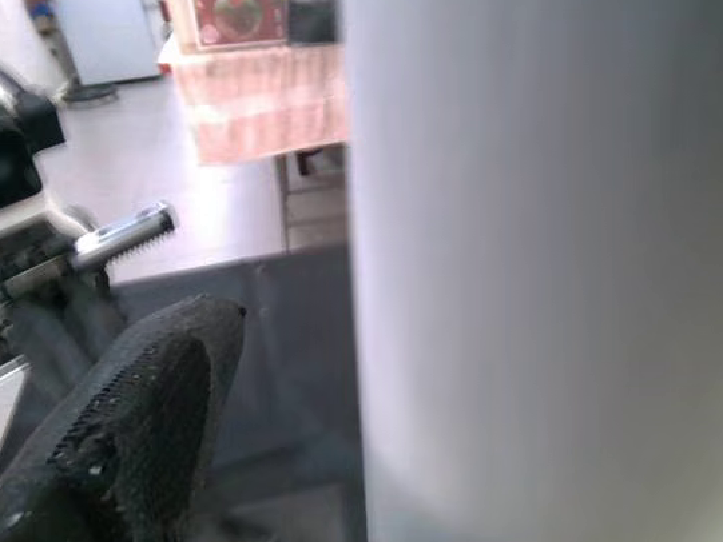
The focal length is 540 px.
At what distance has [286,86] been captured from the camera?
3.589ft

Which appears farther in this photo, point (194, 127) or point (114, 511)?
point (194, 127)

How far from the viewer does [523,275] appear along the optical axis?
0.05m

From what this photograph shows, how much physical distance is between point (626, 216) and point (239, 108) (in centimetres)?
113.4

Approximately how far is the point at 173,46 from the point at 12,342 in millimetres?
1047

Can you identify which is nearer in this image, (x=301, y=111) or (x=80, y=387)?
(x=80, y=387)

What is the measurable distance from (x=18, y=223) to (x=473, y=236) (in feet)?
0.71

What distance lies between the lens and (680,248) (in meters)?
0.05

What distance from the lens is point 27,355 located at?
192 mm

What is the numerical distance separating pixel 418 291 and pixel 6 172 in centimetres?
20.4

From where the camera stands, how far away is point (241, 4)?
1.01m

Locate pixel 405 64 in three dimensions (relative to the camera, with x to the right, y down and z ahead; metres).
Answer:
(0.004, -0.018, 0.046)

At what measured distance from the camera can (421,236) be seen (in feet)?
0.17

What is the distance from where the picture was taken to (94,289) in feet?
0.63

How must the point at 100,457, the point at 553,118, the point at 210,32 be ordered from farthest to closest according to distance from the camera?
the point at 210,32 > the point at 100,457 > the point at 553,118

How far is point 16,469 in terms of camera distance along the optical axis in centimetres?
6.2

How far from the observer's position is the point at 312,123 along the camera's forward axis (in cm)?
115.2

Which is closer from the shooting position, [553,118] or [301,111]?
[553,118]

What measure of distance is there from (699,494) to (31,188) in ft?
0.76

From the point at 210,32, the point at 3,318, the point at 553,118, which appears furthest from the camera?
the point at 210,32

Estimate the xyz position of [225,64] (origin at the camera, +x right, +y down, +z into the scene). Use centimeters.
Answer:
(-26.7, -40.4, 104.2)

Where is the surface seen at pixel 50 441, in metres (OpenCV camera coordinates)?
(-0.036, 0.019, 0.062)

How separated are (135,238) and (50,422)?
0.15 m
